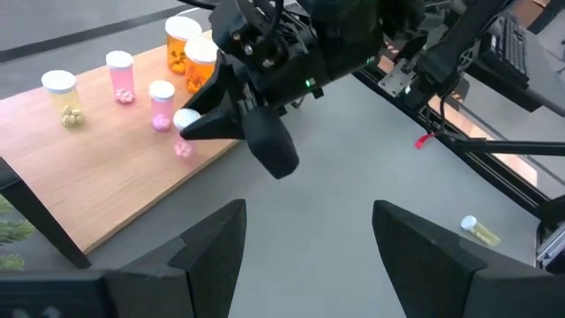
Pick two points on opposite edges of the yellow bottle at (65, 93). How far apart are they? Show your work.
Actual size: about 6.3 cm
Endpoints: (54, 71), (80, 123)
Apparent size = sqrt((80 - 54)^2 + (123 - 71)^2) = 58 px
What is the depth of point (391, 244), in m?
0.090
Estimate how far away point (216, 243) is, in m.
0.072
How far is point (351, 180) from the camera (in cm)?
48.5
